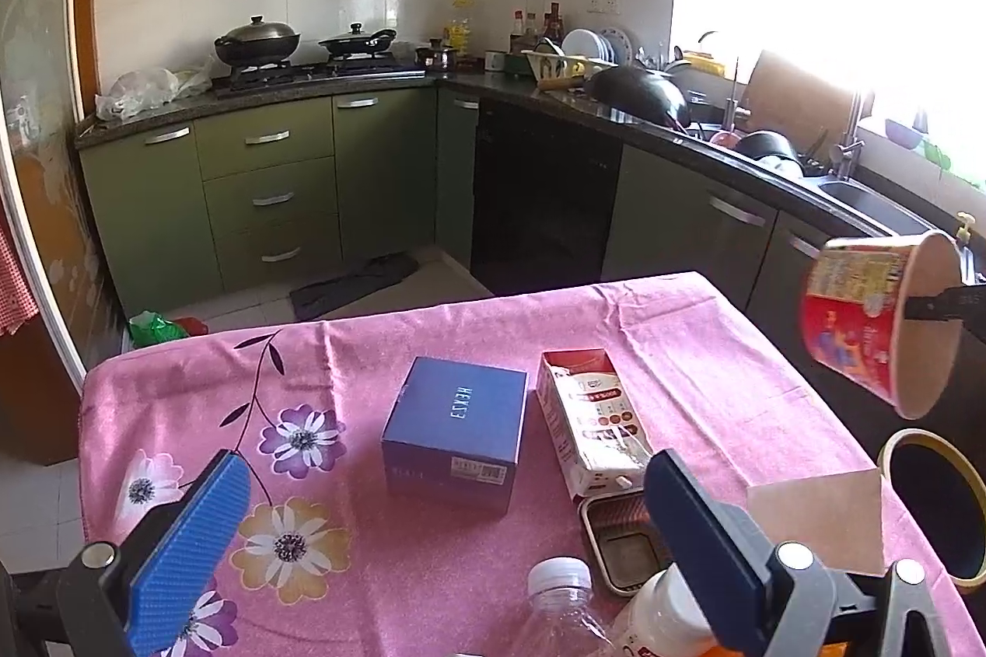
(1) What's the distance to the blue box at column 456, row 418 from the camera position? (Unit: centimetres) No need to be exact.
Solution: I'd estimate 27 centimetres.
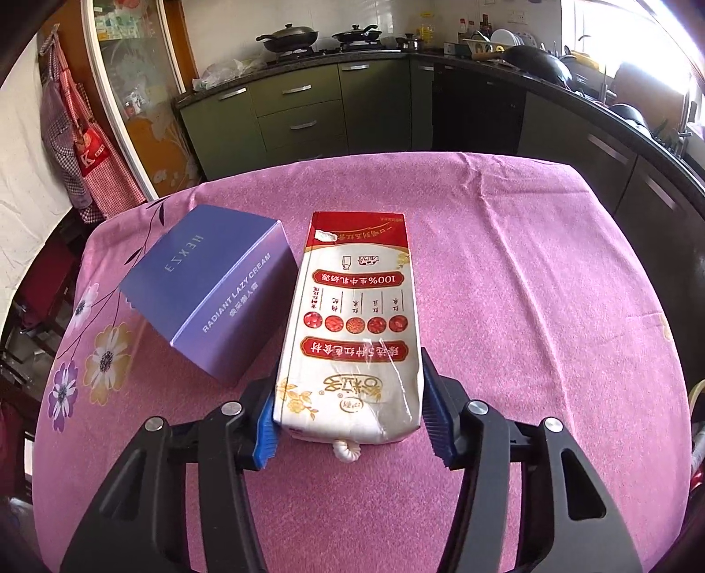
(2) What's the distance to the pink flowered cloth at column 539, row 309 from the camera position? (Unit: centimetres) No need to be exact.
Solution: I'd estimate 14 centimetres.
